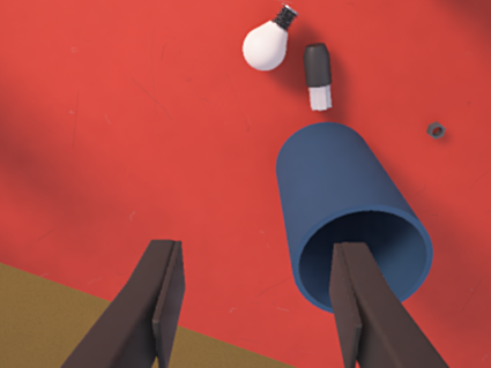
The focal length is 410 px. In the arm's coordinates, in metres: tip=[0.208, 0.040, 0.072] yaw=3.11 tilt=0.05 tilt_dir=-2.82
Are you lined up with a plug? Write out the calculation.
Plug: at (318, 75)
Going straight down, the gripper lands at: (247, 95)
Offset right in the picture ≈ 0.042 m
Offset up in the picture ≈ 0.016 m
Picture right, in the arm's axes = (cos(yaw), sin(yaw)) = (cos(3.11), sin(3.11)) = (-1.000, 0.032)
Picture up, in the arm's axes = (-sin(yaw), cos(yaw)) = (-0.032, -1.000)
Move = offset right · picture right + offset up · picture up = 0.042 · (-1.000, 0.032) + 0.016 · (-0.032, -1.000) = (-0.043, -0.015) m
Target = tip + move = (0.208, 0.040) + (-0.043, -0.015) = (0.165, 0.025) m
Length of the move = √((-0.043)² + (-0.015)²) = 0.046 m
Lined up (within 0.02 m)? 0.046 ≥ 0.02, so no
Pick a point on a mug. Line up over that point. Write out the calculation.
Mug: at (335, 187)
Going straight down, the gripper lands at: (247, 95)
Offset right in the picture ≈ 0.041 m
Offset up in the picture ≈ -0.020 m
Picture right, in the arm's axes = (cos(yaw), sin(yaw)) = (cos(3.11), sin(3.11)) = (-1.000, 0.032)
Picture up, in the arm's axes = (-sin(yaw), cos(yaw)) = (-0.032, -1.000)
Move = offset right · picture right + offset up · picture up = 0.041 · (-1.000, 0.032) + (-0.020) · (-0.032, -1.000) = (-0.040, 0.021) m
Target = tip + move = (0.208, 0.040) + (-0.040, 0.021) = (0.168, 0.061) m
Length of the move = √((-0.040)² + 0.021²) = 0.045 m
Lined up already (within 0.02 m)? 0.045 ≥ 0.02, so no
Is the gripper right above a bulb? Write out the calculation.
Bulb: at (269, 40)
Going straight down, the gripper lands at: (247, 95)
Offset right in the picture ≈ 0.012 m
Offset up in the picture ≈ 0.037 m
Picture right, in the arm's axes = (cos(yaw), sin(yaw)) = (cos(3.11), sin(3.11)) = (-1.000, 0.032)
Picture up, in the arm's axes = (-sin(yaw), cos(yaw)) = (-0.032, -1.000)
Move = offset right · picture right + offset up · picture up = 0.012 · (-1.000, 0.032) + 0.037 · (-0.032, -1.000) = (-0.013, -0.037) m
Target = tip + move = (0.208, 0.040) + (-0.013, -0.037) = (0.195, 0.003) m
Length of the move = √((-0.013)² + (-0.037)²) = 0.039 m
Lined up (within 0.02 m)? 0.039 ≥ 0.02, so no
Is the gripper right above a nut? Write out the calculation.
Nut: at (438, 133)
Going straight down, the gripper lands at: (247, 95)
Offset right in the picture ≈ 0.125 m
Offset up in the picture ≈ -0.026 m
Picture right, in the arm's axes = (cos(yaw), sin(yaw)) = (cos(3.11), sin(3.11)) = (-1.000, 0.032)
Picture up, in the arm's axes = (-sin(yaw), cos(yaw)) = (-0.032, -1.000)
Move = offset right · picture right + offset up · picture up = 0.125 · (-1.000, 0.032) + (-0.026) · (-0.032, -1.000) = (-0.124, 0.030) m
Target = tip + move = (0.208, 0.040) + (-0.124, 0.030) = (0.084, 0.070) m
Length of the move = √((-0.124)² + 0.030²) = 0.128 m
Lined up (within 0.02 m)? 0.128 ≥ 0.02, so no
